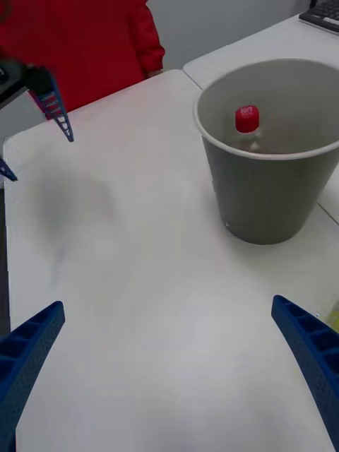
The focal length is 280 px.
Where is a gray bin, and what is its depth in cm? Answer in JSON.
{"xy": [272, 198], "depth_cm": 35.7}
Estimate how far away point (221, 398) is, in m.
0.372
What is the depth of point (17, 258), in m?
0.560
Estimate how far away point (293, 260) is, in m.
0.463
